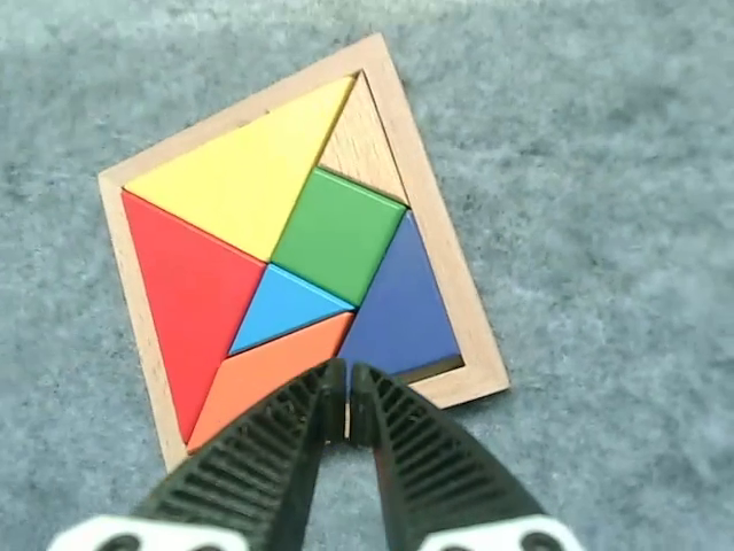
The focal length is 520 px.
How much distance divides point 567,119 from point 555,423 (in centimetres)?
9.0

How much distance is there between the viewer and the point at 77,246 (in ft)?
0.681

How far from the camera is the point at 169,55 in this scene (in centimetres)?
20.3

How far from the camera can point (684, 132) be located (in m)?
0.148

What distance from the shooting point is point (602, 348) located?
149mm

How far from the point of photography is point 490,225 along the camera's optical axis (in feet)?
0.529

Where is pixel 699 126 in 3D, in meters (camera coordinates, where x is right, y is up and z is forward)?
(0.091, 0.042, 0.147)

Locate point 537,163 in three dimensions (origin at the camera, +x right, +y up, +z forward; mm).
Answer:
(49, 34, 159)

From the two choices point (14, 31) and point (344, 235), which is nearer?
point (344, 235)

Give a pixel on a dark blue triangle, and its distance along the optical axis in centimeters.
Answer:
(396,311), 16.1 centimeters

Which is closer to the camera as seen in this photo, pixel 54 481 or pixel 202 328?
pixel 202 328

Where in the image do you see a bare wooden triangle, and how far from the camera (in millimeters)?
[361, 138], 169 millimeters

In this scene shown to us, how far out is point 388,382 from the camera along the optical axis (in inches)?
4.63

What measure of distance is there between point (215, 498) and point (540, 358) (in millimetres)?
104

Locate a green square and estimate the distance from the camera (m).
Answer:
(338, 235), 0.168 m

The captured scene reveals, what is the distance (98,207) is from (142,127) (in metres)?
0.036

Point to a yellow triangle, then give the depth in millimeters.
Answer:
(235, 172), 181 millimeters

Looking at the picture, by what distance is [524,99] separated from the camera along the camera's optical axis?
162mm

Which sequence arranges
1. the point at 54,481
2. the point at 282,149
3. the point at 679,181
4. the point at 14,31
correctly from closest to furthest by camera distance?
1. the point at 679,181
2. the point at 282,149
3. the point at 54,481
4. the point at 14,31

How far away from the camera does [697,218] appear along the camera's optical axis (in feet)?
0.475

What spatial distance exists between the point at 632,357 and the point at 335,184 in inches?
4.07

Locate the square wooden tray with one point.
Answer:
[442,246]

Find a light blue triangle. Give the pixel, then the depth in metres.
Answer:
(288, 303), 0.170 metres
